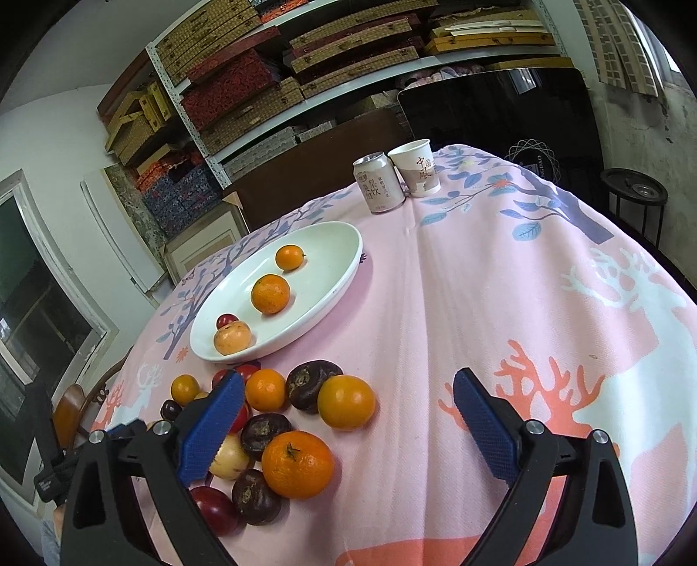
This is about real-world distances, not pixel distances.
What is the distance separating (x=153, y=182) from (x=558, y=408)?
73.57 inches

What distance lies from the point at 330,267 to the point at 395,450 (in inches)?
9.43

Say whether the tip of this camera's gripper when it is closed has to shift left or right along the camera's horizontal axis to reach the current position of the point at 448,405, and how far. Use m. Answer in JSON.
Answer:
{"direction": "right", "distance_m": 0.059}

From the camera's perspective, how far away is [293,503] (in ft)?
0.445

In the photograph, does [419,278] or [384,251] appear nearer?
[419,278]

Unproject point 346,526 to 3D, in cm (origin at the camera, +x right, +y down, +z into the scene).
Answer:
(-0.2, 13.2, 11.2)

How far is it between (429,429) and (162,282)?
1.721m

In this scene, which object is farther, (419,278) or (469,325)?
(419,278)

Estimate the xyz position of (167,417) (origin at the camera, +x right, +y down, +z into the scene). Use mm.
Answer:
(-202, 133, 225)

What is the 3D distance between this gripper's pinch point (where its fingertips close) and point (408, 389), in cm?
6.3

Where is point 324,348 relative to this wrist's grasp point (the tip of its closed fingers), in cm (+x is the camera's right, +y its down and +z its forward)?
(-2.5, 1.1, 11.4)

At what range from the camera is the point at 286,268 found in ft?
1.232

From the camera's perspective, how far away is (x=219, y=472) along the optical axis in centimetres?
15.3

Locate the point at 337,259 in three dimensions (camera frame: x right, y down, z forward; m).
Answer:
(-0.016, -0.048, 0.339)

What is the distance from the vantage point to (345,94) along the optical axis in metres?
0.918

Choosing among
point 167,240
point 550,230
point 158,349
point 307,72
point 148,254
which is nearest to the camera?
point 550,230

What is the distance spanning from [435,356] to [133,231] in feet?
5.707

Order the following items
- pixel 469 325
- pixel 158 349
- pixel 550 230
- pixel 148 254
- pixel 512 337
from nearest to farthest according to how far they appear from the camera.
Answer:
pixel 512 337, pixel 469 325, pixel 550 230, pixel 158 349, pixel 148 254

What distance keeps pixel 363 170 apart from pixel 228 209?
1030 millimetres

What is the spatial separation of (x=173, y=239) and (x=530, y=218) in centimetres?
168.5

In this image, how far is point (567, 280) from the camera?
0.527 feet

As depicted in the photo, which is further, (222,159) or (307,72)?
(222,159)

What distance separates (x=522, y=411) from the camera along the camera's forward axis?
0.394 feet

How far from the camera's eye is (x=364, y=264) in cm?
32.1

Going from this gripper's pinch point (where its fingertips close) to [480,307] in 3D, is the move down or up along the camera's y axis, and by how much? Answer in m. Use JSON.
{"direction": "up", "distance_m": 0.029}

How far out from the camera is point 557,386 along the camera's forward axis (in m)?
0.119

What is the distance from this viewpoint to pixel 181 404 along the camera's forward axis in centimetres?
23.7
